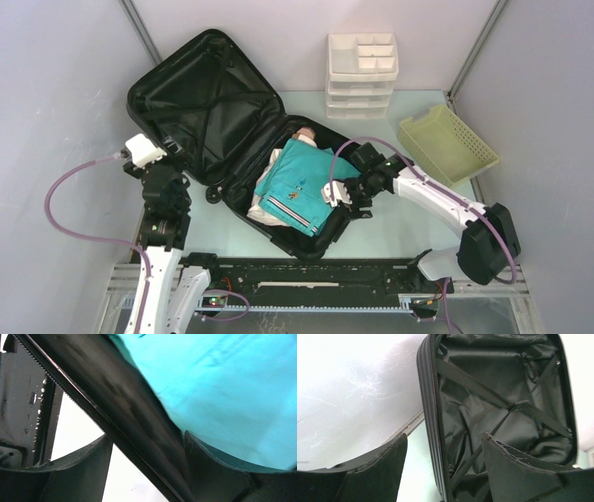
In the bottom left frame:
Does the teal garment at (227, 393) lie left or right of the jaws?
Right.
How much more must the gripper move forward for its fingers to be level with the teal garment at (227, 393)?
Approximately 24 millimetres.
